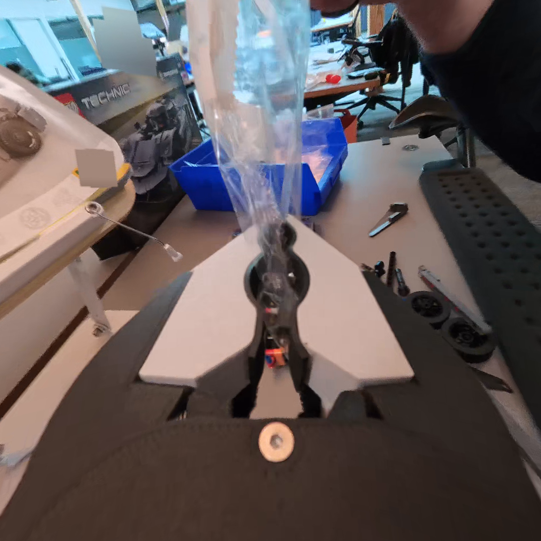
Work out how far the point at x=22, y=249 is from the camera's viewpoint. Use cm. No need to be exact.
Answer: 21
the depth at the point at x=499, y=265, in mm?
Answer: 299
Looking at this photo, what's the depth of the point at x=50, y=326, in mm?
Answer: 420
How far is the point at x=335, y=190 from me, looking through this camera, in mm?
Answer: 530
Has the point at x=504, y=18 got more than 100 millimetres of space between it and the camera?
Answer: Yes.
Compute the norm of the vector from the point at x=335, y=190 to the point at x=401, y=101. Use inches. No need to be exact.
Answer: 105
